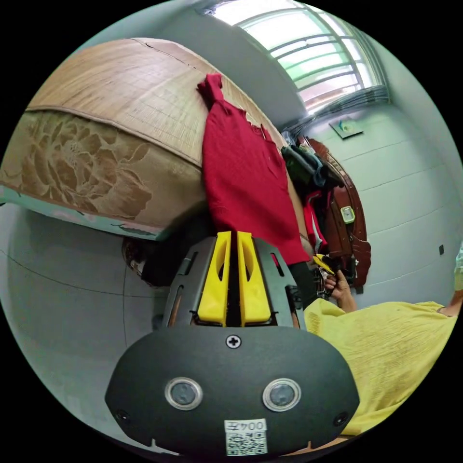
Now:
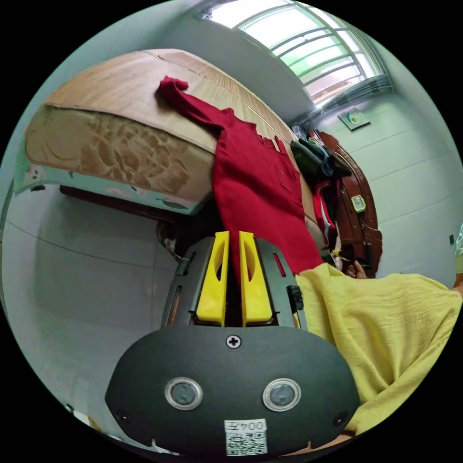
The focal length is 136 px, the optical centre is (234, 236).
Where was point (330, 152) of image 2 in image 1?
[323, 161]
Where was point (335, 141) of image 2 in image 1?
[326, 149]
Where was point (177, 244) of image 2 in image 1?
[147, 269]
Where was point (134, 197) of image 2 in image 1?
[85, 221]
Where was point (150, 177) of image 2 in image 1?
[93, 199]
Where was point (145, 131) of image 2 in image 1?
[86, 129]
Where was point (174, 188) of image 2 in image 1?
[130, 212]
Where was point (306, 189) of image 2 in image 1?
[296, 199]
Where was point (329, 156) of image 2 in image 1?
[322, 166]
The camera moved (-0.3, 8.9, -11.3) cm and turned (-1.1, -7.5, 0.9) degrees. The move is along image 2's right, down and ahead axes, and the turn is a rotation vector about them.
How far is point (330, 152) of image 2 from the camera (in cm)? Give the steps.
In image 1: (323, 161)
Lens distortion: too large to triangulate
Depth ≈ 89.7 cm
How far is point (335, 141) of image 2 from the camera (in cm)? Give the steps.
In image 1: (326, 149)
Lens distortion: too large to triangulate
Depth ≈ 148.4 cm
